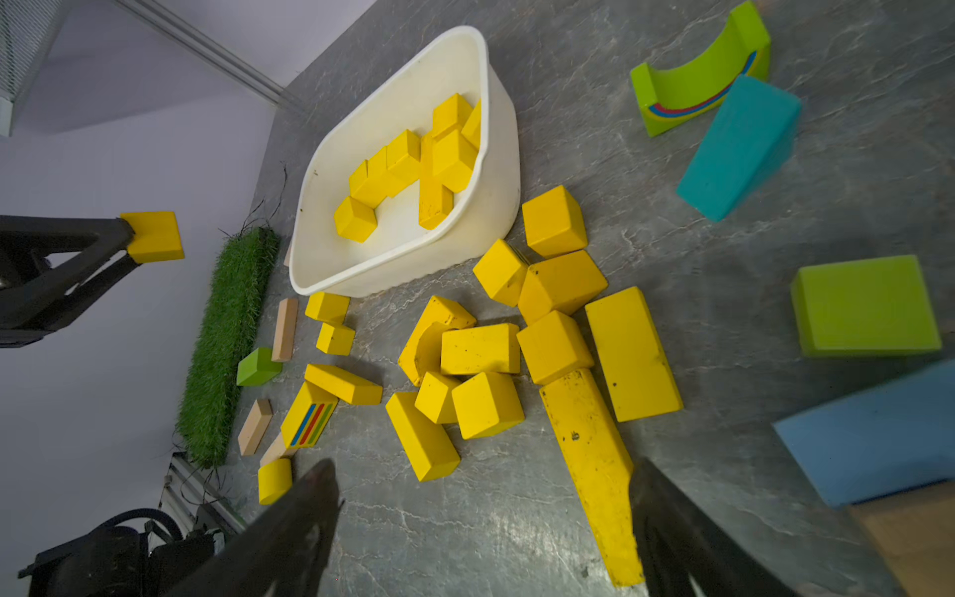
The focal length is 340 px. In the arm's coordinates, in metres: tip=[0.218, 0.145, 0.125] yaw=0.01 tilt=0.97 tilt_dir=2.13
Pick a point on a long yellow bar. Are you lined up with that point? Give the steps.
Long yellow bar: pixel (590, 455)
Where the gripper would land if it went straight down: (600, 451)
Error right in the picture: about -0.006 m
Error up in the picture: about -0.002 m
Picture right, in the arm's axes = (cos(yaw), sin(yaw)) = (cos(0.01), sin(0.01)) = (1.000, 0.010)
Picture up, in the arm's axes = (-sin(yaw), cos(yaw)) = (-0.010, 1.000)
Move = error right * picture right + error up * picture up = -0.006 * (1.000, 0.010) + (-0.002) * (-0.010, 1.000) = (-0.006, -0.002) m
Target = tip + move = (0.218, 0.145) + (-0.006, -0.002) = (0.212, 0.143) m
Length of the move = sqrt((-0.006)^2 + (-0.002)^2) = 0.006 m
Lined up (within 0.02 m)? 0.006 < 0.02, so yes
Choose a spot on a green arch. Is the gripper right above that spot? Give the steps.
Green arch: pixel (698, 88)
Where the gripper would land if it went straight down: (600, 451)
Error right in the picture: about 0.072 m
Error up in the picture: about 0.177 m
Picture right, in the arm's axes = (cos(yaw), sin(yaw)) = (cos(0.01), sin(0.01)) = (1.000, 0.010)
Picture up, in the arm's axes = (-sin(yaw), cos(yaw)) = (-0.010, 1.000)
Move = error right * picture right + error up * picture up = 0.072 * (1.000, 0.010) + 0.177 * (-0.010, 1.000) = (0.070, 0.178) m
Target = tip + move = (0.218, 0.145) + (0.070, 0.178) = (0.288, 0.323) m
Length of the move = sqrt(0.070^2 + 0.178^2) = 0.191 m
Lined up (within 0.02 m)? 0.191 >= 0.02, so no
